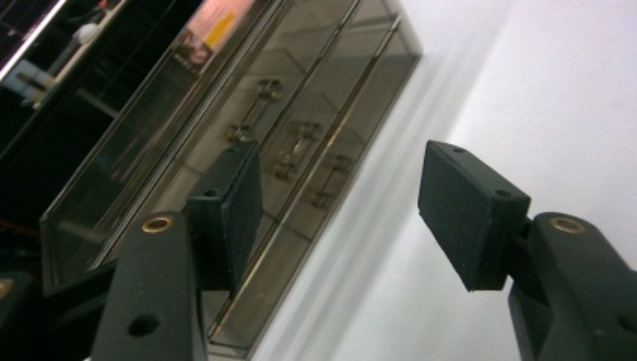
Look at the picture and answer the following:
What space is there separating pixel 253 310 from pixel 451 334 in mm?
105

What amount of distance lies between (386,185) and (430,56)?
0.338ft

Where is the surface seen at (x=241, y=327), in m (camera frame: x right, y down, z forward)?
(-0.043, 0.082, 0.181)

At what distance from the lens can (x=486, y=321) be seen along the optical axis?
133mm

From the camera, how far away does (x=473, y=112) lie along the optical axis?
0.609 feet

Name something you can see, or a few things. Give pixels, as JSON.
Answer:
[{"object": "drawer box", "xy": [248, 136]}]

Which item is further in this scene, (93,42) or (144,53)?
(144,53)

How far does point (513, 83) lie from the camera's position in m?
0.180

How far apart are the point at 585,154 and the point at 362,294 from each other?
12.1cm

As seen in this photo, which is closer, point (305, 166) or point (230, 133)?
point (230, 133)

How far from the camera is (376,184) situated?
0.658ft

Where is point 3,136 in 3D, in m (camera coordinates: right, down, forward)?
(-1.145, -0.162, 1.178)

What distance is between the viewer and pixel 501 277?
76 millimetres

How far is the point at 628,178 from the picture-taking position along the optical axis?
5.08 inches

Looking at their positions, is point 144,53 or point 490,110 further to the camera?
point 144,53

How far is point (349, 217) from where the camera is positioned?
0.659 feet

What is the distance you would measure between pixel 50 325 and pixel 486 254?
0.092 m

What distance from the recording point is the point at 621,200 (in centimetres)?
12.7
